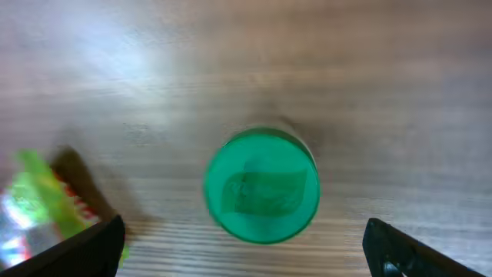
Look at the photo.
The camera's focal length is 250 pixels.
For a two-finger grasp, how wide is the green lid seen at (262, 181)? To fit around the green lid seen at (262, 181), the fingers should spread 63 millimeters.
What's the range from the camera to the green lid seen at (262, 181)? The distance from the camera to the green lid seen at (262, 181) is 134 millimeters.
